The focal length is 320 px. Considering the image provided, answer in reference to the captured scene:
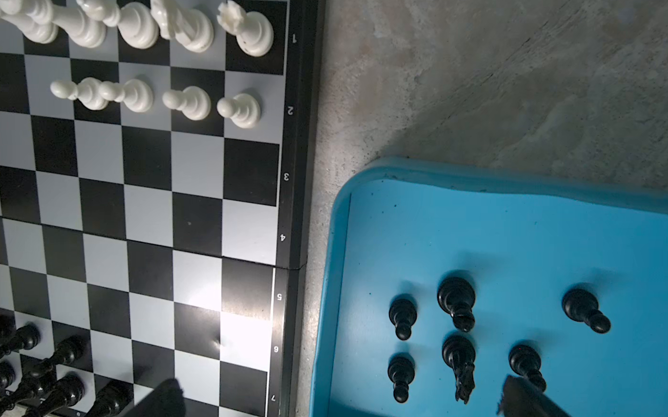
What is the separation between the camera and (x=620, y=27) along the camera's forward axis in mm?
143

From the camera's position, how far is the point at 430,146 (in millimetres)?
169

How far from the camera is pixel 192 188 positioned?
0.603 ft

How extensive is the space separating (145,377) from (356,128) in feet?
0.673

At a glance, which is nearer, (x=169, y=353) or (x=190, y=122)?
(x=190, y=122)

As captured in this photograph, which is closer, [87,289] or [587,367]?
[587,367]

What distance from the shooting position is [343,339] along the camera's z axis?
0.641ft

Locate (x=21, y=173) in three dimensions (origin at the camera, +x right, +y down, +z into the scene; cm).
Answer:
(-19.6, -2.0, 20.7)

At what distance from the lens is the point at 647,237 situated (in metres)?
0.153

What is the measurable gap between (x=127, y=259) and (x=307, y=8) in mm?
172

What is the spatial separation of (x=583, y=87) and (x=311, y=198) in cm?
14.4

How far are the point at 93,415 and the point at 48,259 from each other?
9.8 centimetres

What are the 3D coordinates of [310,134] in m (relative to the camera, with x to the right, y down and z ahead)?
(-0.012, -0.036, 0.171)

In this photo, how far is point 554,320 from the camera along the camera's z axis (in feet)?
0.552

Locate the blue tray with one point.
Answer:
(613, 208)

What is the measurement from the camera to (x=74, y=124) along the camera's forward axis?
192 mm

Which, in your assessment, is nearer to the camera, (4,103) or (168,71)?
(168,71)

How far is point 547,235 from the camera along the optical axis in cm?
16.2
